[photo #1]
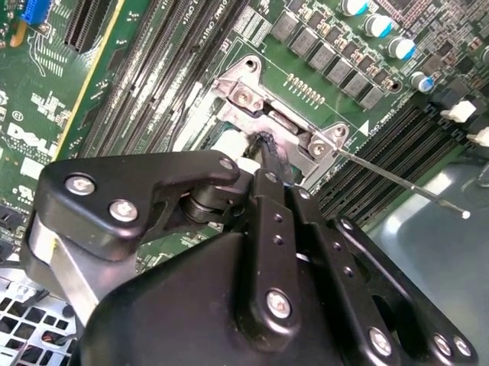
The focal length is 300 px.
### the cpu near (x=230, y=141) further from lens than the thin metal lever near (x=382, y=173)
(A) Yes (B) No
A

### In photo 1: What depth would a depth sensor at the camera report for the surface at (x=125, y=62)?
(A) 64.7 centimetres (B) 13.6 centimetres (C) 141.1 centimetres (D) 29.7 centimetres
B

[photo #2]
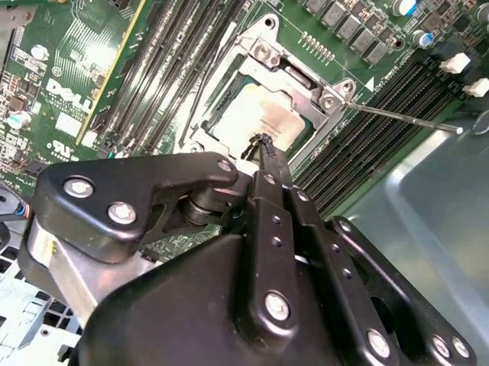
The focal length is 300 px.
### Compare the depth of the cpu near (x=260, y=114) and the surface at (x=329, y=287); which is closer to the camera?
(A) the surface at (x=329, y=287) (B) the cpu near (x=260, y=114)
A

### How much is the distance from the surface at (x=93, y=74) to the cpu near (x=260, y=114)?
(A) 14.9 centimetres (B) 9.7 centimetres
B

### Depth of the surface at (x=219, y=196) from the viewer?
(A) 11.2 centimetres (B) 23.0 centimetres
A

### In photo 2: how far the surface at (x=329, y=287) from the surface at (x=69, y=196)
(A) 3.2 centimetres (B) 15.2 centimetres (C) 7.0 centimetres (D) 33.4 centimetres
C

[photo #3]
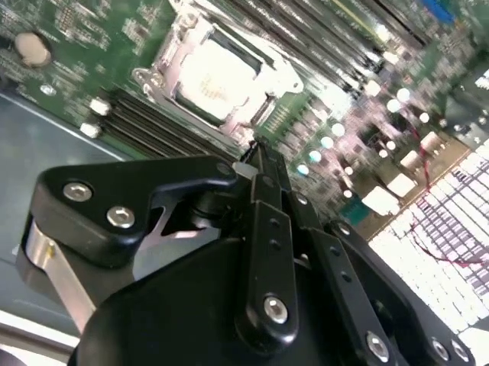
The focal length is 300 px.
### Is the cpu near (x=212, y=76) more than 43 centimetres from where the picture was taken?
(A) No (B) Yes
A

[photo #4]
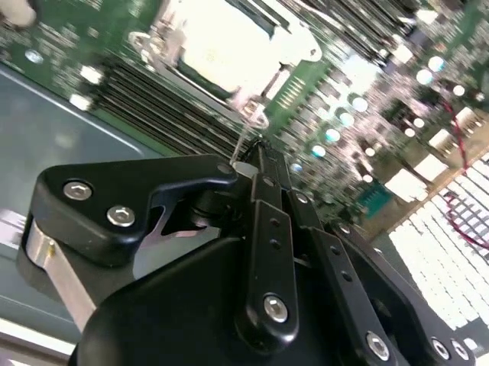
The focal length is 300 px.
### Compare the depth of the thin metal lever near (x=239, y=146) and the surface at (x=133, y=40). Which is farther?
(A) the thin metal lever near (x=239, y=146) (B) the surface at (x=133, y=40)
A

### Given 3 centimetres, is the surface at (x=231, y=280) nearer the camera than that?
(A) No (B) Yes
A

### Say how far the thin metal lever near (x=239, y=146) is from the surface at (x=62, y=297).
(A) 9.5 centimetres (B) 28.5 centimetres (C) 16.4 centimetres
C

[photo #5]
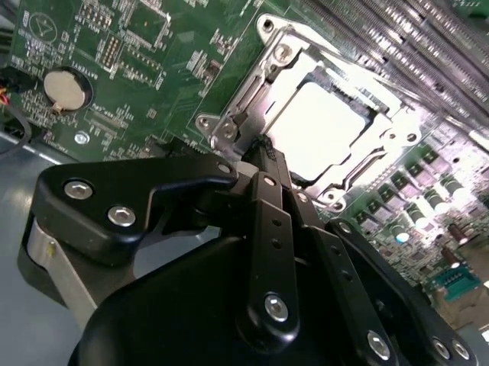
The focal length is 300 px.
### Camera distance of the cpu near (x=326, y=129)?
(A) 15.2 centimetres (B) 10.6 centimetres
A

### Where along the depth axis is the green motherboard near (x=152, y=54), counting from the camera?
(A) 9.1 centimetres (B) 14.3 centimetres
B

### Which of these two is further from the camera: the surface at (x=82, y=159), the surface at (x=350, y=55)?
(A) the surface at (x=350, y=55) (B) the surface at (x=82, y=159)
B

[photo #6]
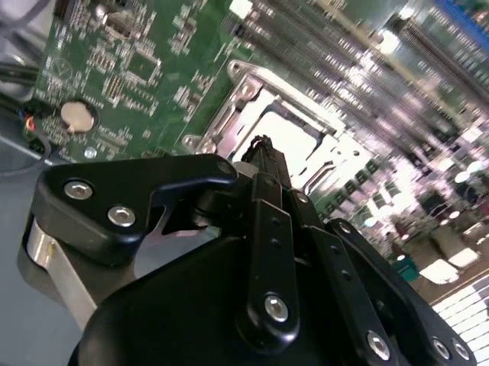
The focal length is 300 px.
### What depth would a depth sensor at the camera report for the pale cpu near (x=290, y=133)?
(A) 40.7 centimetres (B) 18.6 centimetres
B

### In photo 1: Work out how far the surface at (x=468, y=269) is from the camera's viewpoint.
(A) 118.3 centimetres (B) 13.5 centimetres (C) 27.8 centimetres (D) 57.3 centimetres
B

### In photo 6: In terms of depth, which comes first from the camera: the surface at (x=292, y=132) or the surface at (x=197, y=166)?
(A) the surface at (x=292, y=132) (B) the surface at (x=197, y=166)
B

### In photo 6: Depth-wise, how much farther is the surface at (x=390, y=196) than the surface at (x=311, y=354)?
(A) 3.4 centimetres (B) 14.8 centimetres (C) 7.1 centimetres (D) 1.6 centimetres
B

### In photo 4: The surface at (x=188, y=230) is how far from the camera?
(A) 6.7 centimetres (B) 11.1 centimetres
B

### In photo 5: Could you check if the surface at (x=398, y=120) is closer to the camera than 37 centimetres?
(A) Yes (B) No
A

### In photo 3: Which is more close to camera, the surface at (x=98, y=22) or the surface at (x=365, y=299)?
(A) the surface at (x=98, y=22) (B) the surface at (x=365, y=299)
B

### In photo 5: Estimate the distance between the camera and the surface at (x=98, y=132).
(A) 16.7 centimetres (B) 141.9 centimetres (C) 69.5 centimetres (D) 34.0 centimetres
A

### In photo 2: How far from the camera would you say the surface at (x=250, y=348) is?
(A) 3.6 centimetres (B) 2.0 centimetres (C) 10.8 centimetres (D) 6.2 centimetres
D

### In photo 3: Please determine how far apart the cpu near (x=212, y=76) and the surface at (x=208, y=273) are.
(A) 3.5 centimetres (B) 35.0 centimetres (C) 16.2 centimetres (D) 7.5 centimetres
C

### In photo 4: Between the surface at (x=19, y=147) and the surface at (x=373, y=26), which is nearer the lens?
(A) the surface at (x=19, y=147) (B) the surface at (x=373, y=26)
B

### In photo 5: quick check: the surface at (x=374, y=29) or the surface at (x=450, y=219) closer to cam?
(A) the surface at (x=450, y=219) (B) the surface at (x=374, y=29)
B

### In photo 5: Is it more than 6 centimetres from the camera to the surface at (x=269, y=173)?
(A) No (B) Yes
B

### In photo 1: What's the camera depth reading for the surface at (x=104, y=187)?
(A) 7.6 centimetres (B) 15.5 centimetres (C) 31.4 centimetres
A

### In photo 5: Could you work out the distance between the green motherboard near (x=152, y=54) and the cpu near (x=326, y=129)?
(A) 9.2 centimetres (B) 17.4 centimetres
A

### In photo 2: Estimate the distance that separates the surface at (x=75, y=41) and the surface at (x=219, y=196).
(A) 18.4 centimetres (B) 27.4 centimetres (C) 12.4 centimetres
C

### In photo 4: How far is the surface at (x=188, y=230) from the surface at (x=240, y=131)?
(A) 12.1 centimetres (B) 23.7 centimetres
A

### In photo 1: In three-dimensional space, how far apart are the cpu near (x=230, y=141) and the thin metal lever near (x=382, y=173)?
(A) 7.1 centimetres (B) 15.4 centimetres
A

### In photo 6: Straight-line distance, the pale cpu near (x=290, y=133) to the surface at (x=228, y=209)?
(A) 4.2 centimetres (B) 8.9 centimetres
B

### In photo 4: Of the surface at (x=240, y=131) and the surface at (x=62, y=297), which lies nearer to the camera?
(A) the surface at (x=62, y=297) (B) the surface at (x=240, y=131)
A

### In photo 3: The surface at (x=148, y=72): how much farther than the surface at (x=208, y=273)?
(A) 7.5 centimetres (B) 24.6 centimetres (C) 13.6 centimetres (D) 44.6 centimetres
C

